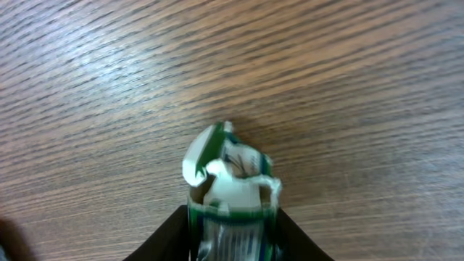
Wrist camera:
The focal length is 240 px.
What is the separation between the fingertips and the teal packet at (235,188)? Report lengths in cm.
2.8 centimeters

